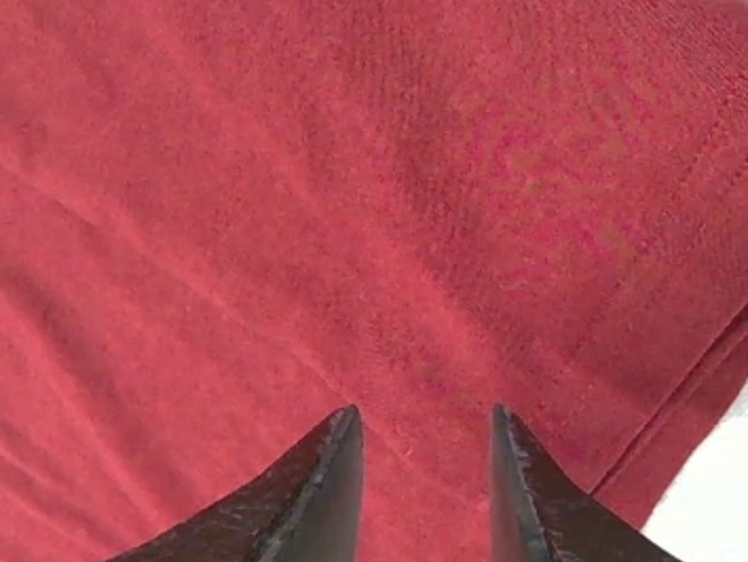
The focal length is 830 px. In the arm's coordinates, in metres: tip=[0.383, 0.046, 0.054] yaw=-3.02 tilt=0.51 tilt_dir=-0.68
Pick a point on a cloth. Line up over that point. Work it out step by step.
Cloth: pixel (178, 140)
Going straight down, the gripper lands at: (497, 324)
Offset right in the image ≈ -0.077 m
Offset up in the image ≈ 0.034 m
Image right, in the arm's axes = (cos(yaw), sin(yaw)) = (cos(-3.02), sin(-3.02)) = (-0.993, -0.121)
Image up, in the arm's axes = (-sin(yaw), cos(yaw)) = (0.121, -0.993)
Move = offset right * image right + offset up * image up = -0.077 * (-0.993, -0.121) + 0.034 * (0.121, -0.993) = (0.081, -0.024) m
New position = tip + move = (0.383, 0.046) + (0.081, -0.024) = (0.464, 0.022) m
Distance to move = sqrt(0.081^2 + (-0.024)^2) = 0.084 m
Lined up before the move (within 0.02 m)? 0.084 >= 0.02, so no
